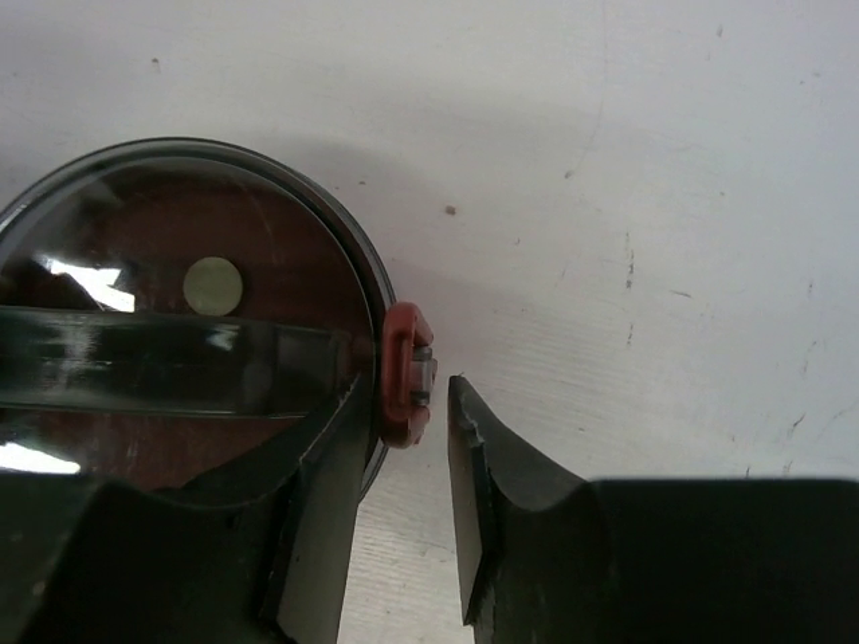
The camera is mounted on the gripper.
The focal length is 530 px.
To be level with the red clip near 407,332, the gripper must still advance 0.6 inches.
